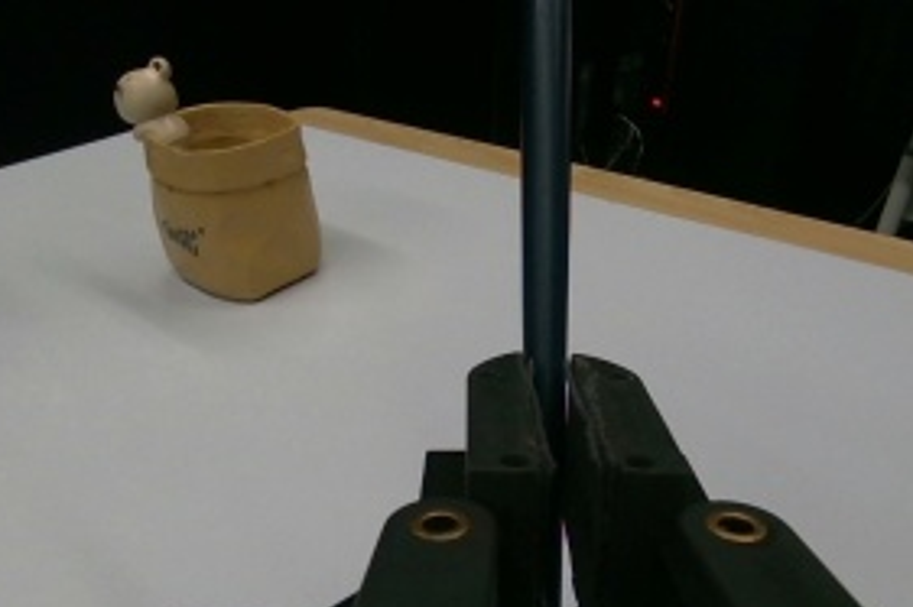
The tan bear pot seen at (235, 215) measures 7.4 centimetres across.
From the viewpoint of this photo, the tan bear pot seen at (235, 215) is 32.5 centimetres away.
